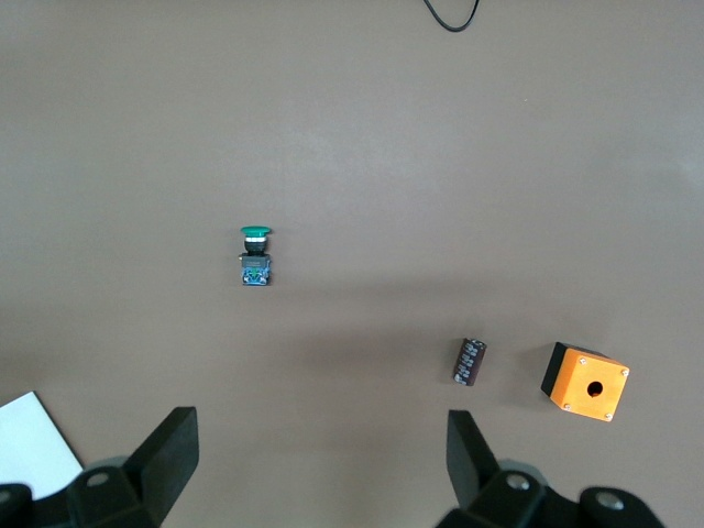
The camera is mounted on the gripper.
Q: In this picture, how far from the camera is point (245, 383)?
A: Around 621 mm
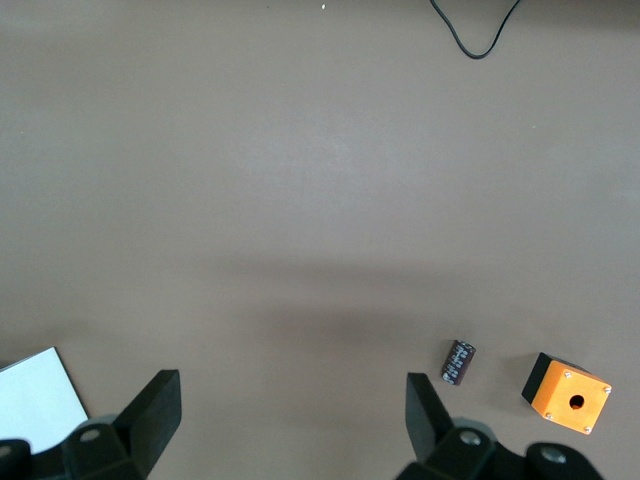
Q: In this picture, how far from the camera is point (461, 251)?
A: Around 582 mm
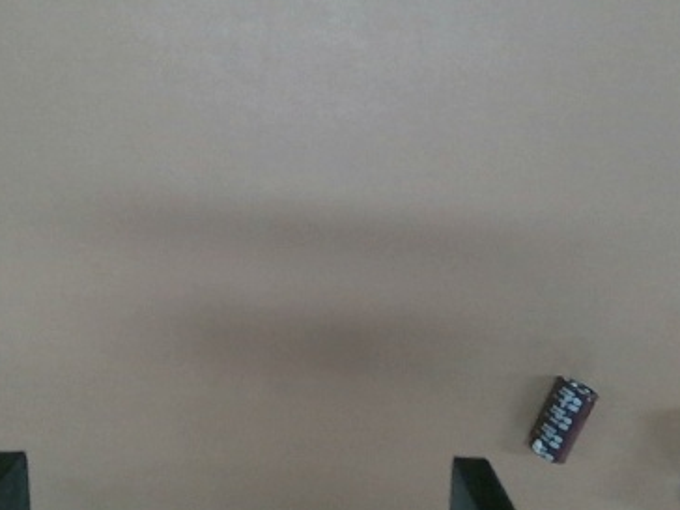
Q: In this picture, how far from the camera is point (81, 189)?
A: Around 551 mm
